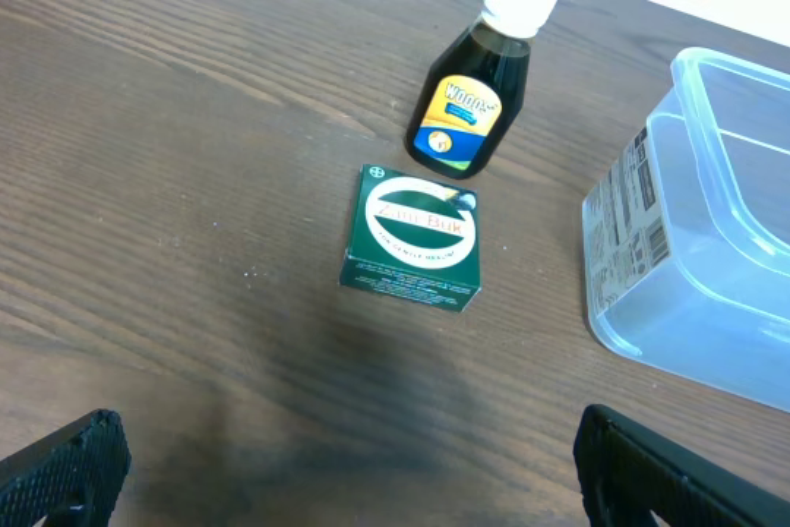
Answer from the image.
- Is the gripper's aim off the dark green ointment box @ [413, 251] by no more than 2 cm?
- nope
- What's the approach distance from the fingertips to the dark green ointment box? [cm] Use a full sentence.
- Projected onto the approach axis, the distance from the fingertips to the dark green ointment box comes to 13.3 cm.
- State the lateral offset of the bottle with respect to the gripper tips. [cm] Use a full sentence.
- I need to move sideways to line up with the bottle, and the move is 6.9 cm to the right.
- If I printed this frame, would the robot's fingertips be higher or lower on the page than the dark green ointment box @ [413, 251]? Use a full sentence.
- The robot's fingertips are lower in the frame.
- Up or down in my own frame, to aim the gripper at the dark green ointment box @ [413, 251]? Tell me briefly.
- Shift down.
